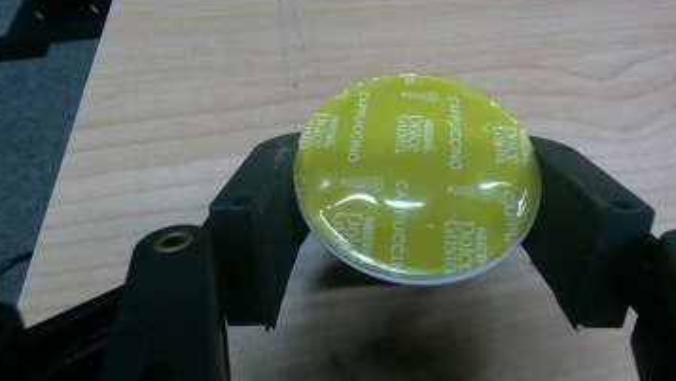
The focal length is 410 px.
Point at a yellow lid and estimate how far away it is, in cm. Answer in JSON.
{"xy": [419, 173], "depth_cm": 8.8}
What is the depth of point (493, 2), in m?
0.187
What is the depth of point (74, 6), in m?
1.169
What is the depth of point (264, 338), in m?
0.109
